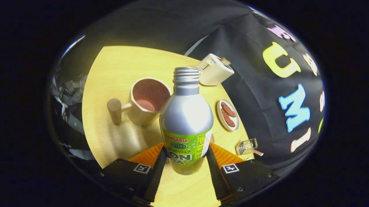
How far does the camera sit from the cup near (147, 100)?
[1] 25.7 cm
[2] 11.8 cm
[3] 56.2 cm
[1] 25.7 cm
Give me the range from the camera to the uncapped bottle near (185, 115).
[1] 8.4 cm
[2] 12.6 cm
[1] 8.4 cm
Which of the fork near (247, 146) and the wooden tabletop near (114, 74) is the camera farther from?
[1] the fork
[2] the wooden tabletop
[1] the fork
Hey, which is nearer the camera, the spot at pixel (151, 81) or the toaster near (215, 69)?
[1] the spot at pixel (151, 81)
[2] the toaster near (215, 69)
[1] the spot at pixel (151, 81)
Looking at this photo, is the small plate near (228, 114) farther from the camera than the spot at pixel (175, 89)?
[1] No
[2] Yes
[2] Yes
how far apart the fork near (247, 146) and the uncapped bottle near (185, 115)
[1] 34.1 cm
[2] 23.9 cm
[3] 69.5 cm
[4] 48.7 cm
[4] 48.7 cm
